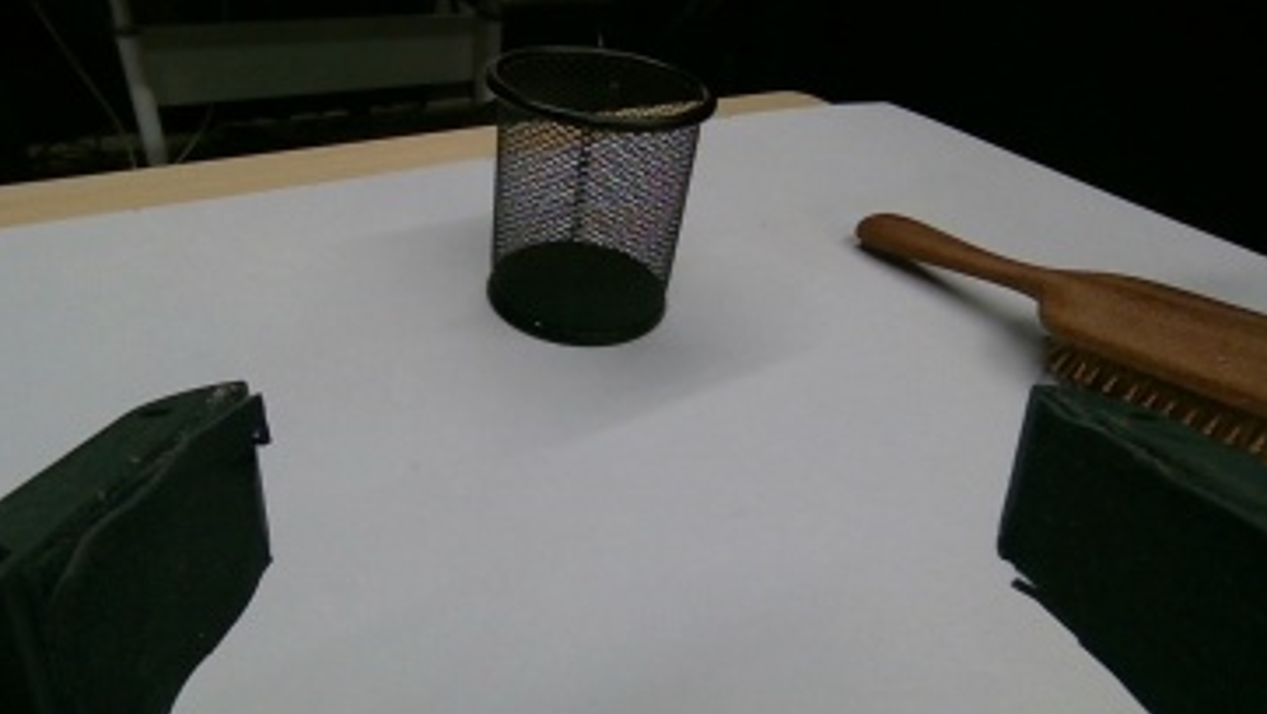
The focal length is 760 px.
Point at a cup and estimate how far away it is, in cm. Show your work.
Location: (624, 89)
Edges: (602, 50), (602, 344)
Size in the image = 344 - 50 = 294 px
Real size ≈ 12.6 cm
Depth = focal length × real size / size in the image = 760 × 12.6 / 294 = 32.6 cm
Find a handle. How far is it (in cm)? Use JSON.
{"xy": [897, 236], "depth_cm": 40.8}
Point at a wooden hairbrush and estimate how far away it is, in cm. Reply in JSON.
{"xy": [1216, 365], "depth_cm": 30.3}
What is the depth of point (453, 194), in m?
0.430
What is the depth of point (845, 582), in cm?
24.3
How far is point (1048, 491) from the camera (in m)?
0.084
